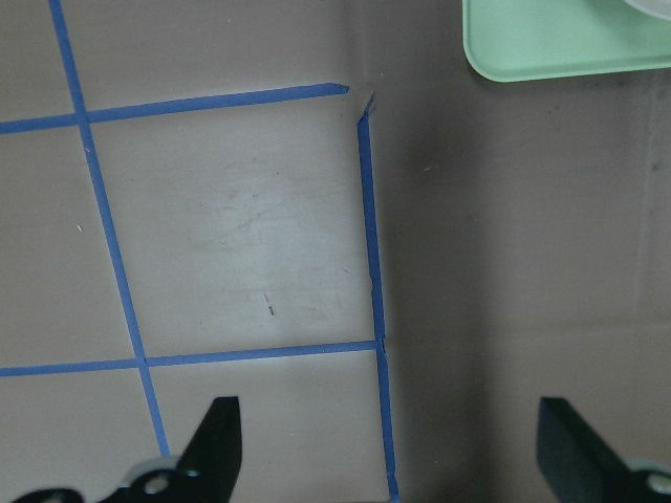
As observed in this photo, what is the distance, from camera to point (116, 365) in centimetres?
49.5

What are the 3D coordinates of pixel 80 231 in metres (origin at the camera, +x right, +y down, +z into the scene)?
(-0.244, -0.018, 0.455)

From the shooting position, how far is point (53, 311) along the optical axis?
0.480 meters

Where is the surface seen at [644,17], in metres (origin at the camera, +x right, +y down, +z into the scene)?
(0.243, -0.187, 0.384)

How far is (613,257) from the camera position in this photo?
443 mm

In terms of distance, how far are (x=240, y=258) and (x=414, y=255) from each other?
0.534ft

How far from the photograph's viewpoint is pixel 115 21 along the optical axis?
402mm

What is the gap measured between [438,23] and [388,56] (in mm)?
47

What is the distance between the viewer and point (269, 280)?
46.2 centimetres

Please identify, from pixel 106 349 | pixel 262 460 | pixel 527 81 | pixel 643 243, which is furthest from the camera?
pixel 262 460

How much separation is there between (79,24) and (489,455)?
561 mm

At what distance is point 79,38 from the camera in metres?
0.406

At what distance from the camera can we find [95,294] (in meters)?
0.473

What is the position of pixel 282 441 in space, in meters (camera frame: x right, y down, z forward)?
(-0.061, 0.203, 0.514)

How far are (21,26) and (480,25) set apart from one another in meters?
0.382

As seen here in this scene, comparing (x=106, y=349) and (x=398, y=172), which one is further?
(x=106, y=349)

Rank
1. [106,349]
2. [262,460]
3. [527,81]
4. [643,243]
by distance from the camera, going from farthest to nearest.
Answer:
[262,460] → [106,349] → [643,243] → [527,81]

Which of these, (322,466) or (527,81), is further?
(322,466)

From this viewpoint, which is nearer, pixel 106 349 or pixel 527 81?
pixel 527 81

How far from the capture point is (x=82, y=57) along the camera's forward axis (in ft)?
1.347

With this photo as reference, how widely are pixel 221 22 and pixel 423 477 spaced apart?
0.486 metres

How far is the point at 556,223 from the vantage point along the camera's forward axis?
43.6 centimetres

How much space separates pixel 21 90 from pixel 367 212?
12.62 inches
